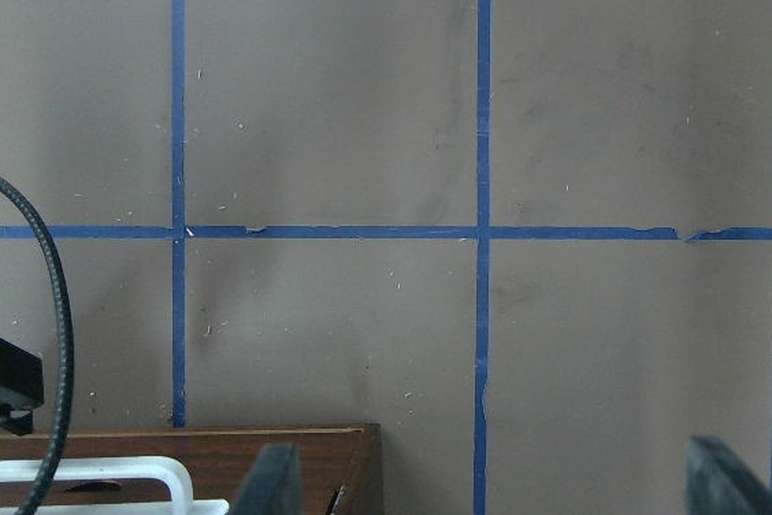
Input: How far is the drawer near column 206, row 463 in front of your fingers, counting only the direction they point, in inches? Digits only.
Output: 11.2
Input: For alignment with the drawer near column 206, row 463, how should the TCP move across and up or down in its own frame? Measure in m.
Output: left by 0.185, down by 0.145
